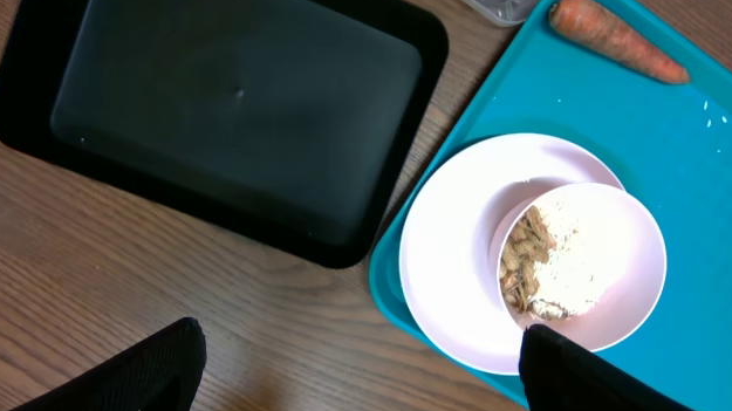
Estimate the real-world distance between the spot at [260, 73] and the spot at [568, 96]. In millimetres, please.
239 mm
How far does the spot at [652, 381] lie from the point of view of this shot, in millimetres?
324 mm
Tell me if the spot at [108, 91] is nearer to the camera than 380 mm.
Yep
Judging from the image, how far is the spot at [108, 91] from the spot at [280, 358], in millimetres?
246 mm
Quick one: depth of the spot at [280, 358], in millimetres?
309 mm
